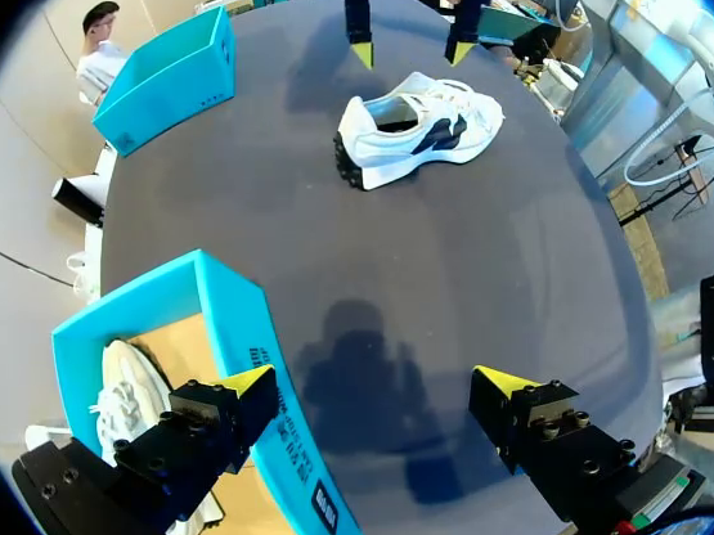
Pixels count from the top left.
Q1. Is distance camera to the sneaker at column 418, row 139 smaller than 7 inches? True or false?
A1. false

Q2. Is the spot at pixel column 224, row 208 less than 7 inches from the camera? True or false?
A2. false

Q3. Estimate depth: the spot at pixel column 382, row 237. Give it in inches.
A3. The spot at pixel column 382, row 237 is at a depth of 13.5 inches.

